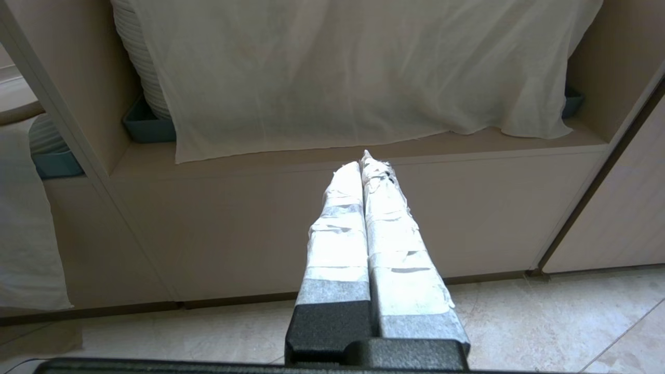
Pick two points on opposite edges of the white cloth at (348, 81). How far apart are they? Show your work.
Physical size ≈ 64.6 cm
Edge pixels: (159, 81), (564, 81)
Size in pixels = 564 - 159 = 405 px
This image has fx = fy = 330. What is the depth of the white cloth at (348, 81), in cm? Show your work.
Depth = focal length × physical size / size in pixels = 330 × 64.6 / 405 = 52.6 cm
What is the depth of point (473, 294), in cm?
78.6
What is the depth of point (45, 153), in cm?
49.7
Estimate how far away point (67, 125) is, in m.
0.46
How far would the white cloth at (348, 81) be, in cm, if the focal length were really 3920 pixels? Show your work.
Depth = focal length × physical size / size in pixels = 3920 × 64.6 / 405 = 625.3 cm
